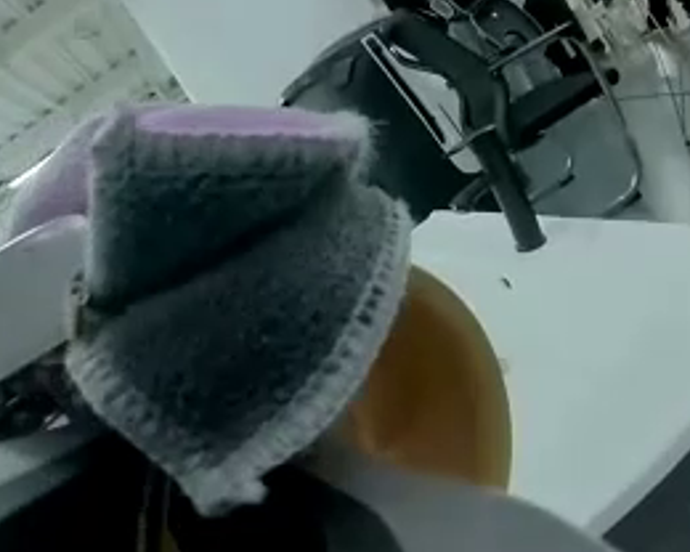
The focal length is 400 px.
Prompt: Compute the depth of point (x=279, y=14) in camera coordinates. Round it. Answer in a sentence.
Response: That's 2.5 m.

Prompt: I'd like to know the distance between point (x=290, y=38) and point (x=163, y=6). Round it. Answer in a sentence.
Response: I'd say 1.0 m.

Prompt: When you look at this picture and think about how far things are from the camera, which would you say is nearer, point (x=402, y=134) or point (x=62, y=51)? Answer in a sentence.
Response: It looks like point (x=402, y=134) is nearer.

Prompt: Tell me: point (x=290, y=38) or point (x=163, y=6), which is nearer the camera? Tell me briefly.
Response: Should be point (x=163, y=6).

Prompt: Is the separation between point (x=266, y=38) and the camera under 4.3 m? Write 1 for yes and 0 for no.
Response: 1

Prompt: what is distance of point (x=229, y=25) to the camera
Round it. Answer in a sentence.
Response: It's roughly 2.4 m from the lens.

